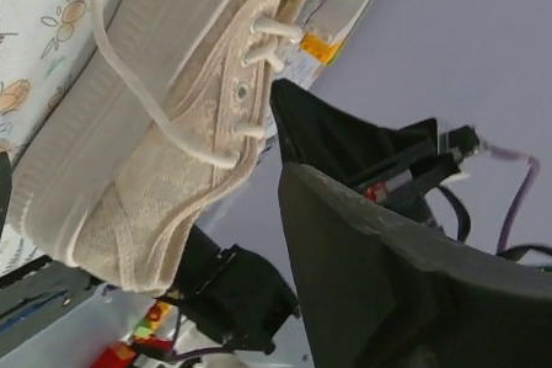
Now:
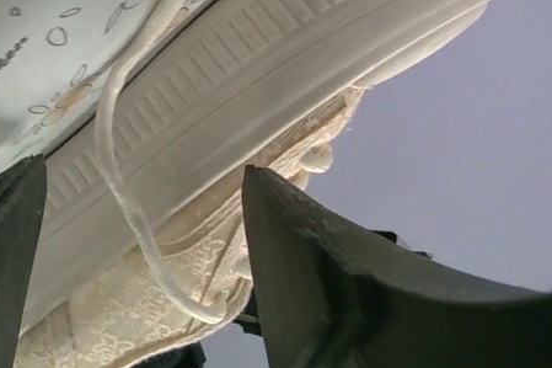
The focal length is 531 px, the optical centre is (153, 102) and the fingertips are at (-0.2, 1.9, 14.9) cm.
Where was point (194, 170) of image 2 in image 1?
[175, 48]
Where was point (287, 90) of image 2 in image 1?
out of view
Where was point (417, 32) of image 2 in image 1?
out of view
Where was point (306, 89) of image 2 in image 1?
out of view
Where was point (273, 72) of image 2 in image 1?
out of view
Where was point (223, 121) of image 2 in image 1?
[184, 5]
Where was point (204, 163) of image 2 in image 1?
[180, 40]
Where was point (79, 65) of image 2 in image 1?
out of view
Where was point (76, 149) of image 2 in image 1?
[94, 68]
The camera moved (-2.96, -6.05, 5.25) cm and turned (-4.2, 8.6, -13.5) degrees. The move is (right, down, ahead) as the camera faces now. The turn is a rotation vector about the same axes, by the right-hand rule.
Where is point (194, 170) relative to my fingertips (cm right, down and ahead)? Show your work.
In image 1: (175, 48)
Lens distortion: small
Corrected for the turn = (175, 48) rotated by (4.2, -8.6, 13.5) degrees = (112, 6)
Parallax in y = 6 - 170 = -164 px
Pixels from centre = 6 - 102 = -96 px
Depth = (focal length × move down - pixels from centre × move ahead) / parallax = (531 × (-6.05) - (-96) × 5.25) / (-164) = (-3212.55 - (-504)) / (-164) = -2708.55 / (-164) = 16.5 cm
Right of the camera = (x - centre x) × depth / focal length = (194 - 153) × 16.5 / 531 = 1.3 cm
Down from the camera = (y - centre y) × depth / focal length = (170 - 102) × 16.5 / 531 = 2.1 cm
From the fingertips = (right, down, depth) - fingertips = (1.3, 2.1, 16.5) - (-0.2, 1.9, 14.9) = (1.5, 0.2, 1.6) cm
Between the fingers? maybe
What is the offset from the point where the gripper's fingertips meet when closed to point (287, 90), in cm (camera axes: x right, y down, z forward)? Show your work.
In image 1: out of view, so can't triangulate
Depth ≈ 15.4 cm
Right of the camera = (x - centre x) × depth / focal length = (287 - 153) × 15.4 / 531 = 3.9 cm
Down from the camera = (y - centre y) × depth / focal length = (90 - 102) × 15.4 / 531 = -0.3 cm
From the fingertips = (right, down, depth) - fingertips = (3.9, -0.3, 15.4) - (-0.2, 1.9, 14.9) = (4.1, -2.2, 0.5) cm
Between the fingers? no
